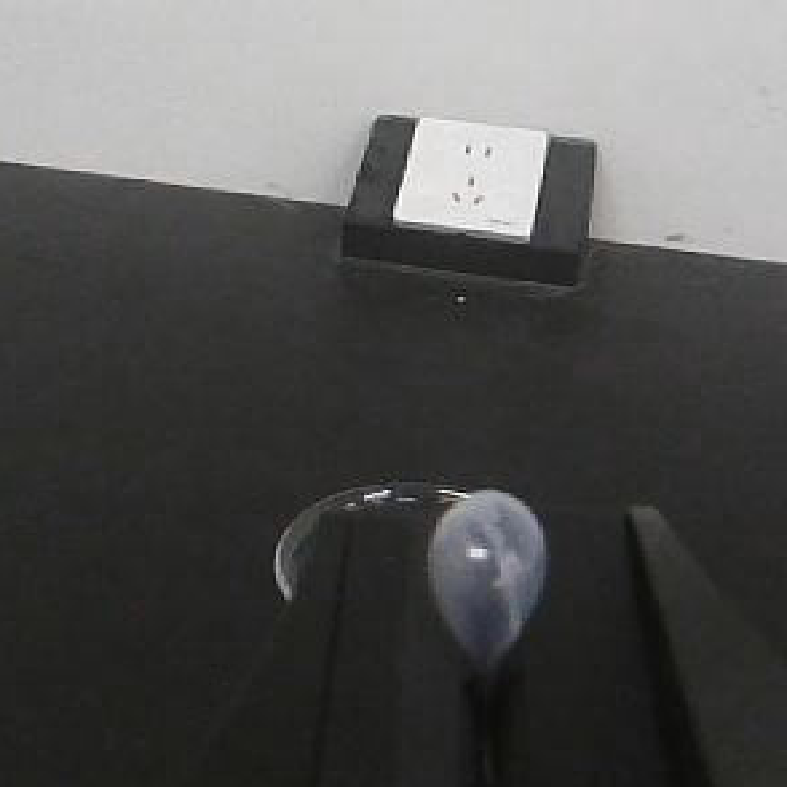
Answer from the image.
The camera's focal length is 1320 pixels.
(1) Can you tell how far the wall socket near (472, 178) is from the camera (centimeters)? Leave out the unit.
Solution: 80.8
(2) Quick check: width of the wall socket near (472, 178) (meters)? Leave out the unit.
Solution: 0.084
